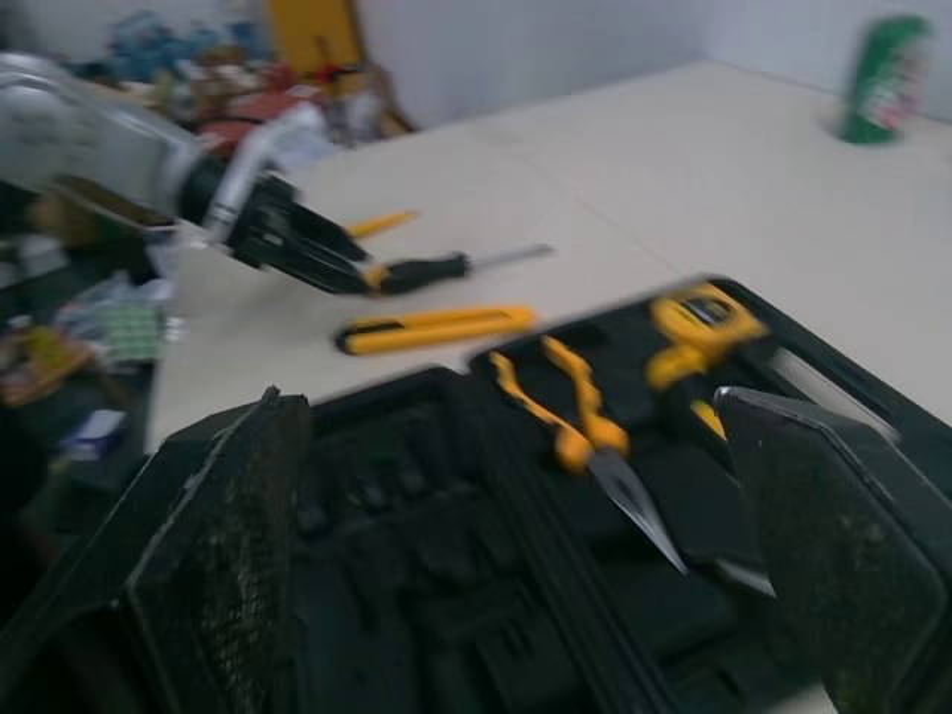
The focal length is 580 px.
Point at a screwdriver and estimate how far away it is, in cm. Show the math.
Location: (394, 278)
Edge pixels: (370, 285), (534, 244)
Span in the image = sqrt((534 - 370)^2 + (285 - 244)^2) = 169 px
Physical span: about 14.5 cm
Depth = focal length * physical span / span in the image = 580 * 14.5 / 169 = 49.8 cm
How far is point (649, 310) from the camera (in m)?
0.365
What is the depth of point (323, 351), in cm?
41.8
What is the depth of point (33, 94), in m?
0.330
